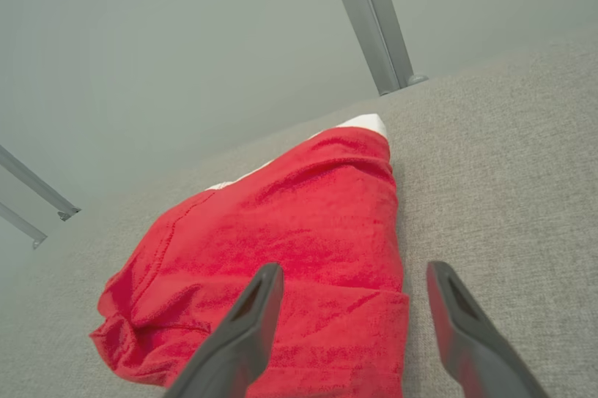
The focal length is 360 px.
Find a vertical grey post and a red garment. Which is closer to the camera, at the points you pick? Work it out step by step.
Vertical grey post: at (391, 48), depth ≈ 61.7 cm
Red garment: at (303, 216), depth ≈ 19.2 cm
Compare the depths: 19.2 < 61.7
Closer: red garment
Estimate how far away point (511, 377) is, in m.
0.07
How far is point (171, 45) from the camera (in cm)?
66.3
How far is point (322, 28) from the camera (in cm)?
60.1
